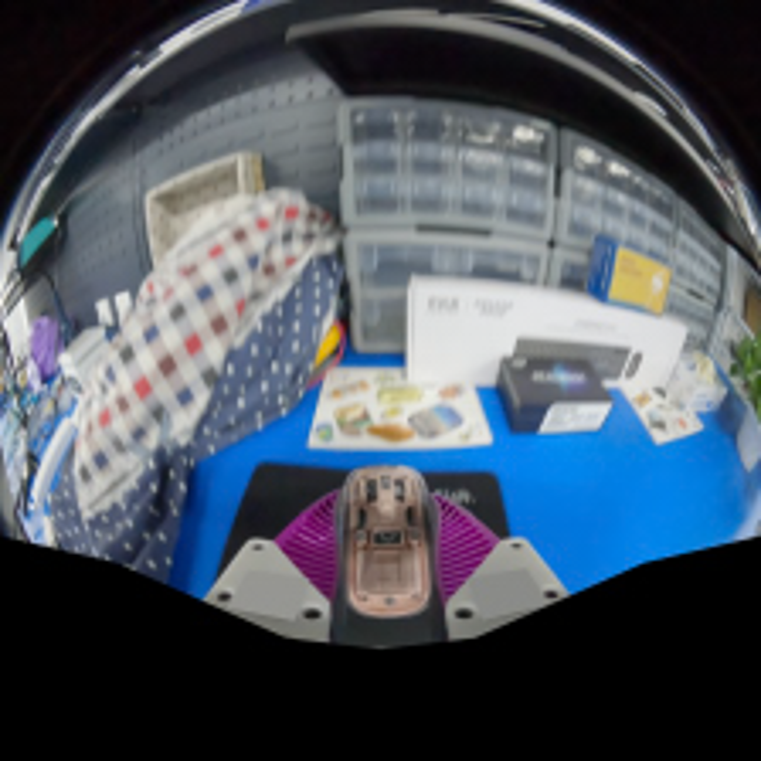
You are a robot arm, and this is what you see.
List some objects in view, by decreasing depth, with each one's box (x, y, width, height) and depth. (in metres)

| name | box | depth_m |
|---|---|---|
| beige plastic basket | [146, 153, 119, 115] | 0.428 |
| clear plastic drawer organizer | [343, 228, 204, 125] | 0.381 |
| sticker sheet | [309, 367, 184, 85] | 0.376 |
| small black box | [496, 357, 116, 78] | 0.310 |
| clear plastic drawer organizer | [340, 99, 217, 142] | 0.296 |
| black mouse pad | [217, 465, 293, 109] | 0.270 |
| checkered cloth | [75, 190, 265, 330] | 0.235 |

